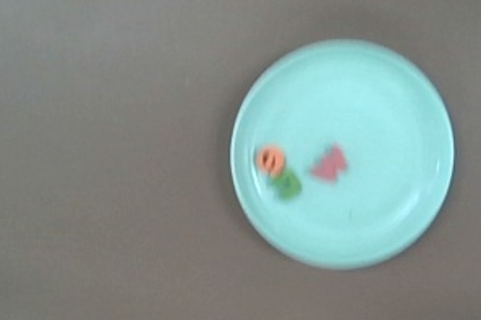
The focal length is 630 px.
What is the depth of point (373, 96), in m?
0.57
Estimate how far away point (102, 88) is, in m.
0.57
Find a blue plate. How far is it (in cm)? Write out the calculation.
Position in the image: (342, 117)
Edge pixels: (342, 41), (342, 267)
Size in pixels = 267 - 41 = 226 px
Real size: about 20.3 cm
Distance = focal length * real size / size in pixels = 630 * 20.3 / 226 = 56.6 cm
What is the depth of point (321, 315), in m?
0.60
